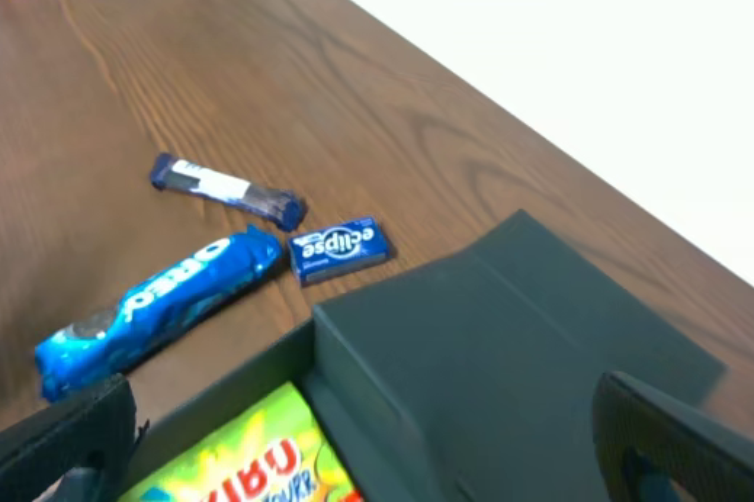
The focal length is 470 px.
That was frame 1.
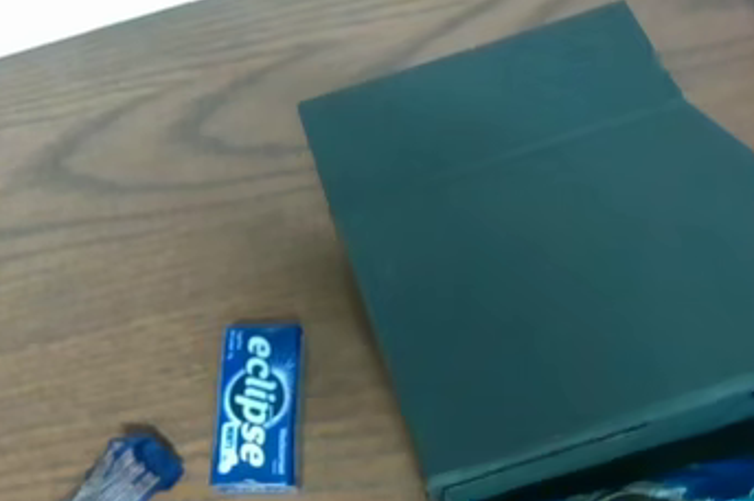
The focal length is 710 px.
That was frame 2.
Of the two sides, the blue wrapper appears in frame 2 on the left.
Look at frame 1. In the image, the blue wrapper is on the left.
